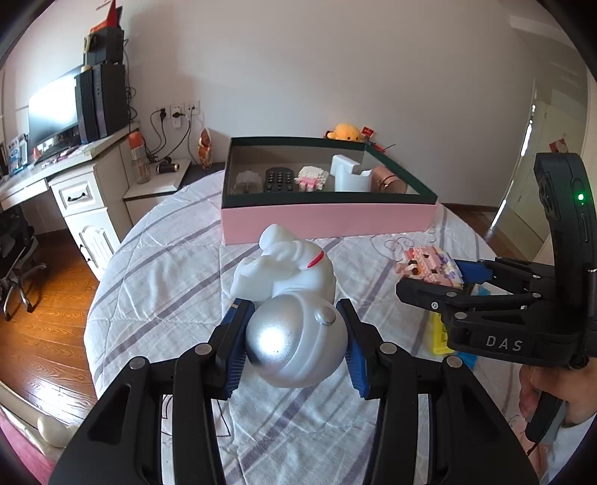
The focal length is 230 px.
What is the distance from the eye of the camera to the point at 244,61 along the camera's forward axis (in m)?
0.907

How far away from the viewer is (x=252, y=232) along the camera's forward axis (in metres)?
0.244

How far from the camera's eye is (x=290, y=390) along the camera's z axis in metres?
0.136

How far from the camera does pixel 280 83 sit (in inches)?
40.75

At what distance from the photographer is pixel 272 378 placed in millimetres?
79

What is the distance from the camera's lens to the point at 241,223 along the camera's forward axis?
0.766 feet

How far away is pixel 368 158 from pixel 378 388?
0.456m

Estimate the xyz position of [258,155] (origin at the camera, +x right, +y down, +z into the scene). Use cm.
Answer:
(-6.7, -17.2, 41.1)

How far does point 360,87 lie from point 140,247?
4.714 feet

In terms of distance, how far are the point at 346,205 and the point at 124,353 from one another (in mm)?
261

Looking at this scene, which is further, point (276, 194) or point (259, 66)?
point (259, 66)

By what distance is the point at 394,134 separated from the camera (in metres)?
1.366

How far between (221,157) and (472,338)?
139.5cm

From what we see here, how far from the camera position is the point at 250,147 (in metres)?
0.399

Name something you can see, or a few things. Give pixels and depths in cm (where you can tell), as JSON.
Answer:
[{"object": "white holder", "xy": [351, 178], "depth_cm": 29.4}, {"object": "small brick model", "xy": [312, 178], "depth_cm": 33.7}, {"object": "remote", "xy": [279, 180], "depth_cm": 32.8}, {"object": "monitor", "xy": [52, 108]}]

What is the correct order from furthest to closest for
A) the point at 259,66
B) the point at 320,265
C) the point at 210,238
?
the point at 259,66, the point at 210,238, the point at 320,265

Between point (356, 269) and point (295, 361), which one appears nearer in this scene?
point (295, 361)

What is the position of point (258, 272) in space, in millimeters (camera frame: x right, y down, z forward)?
(-15, 11, 98)
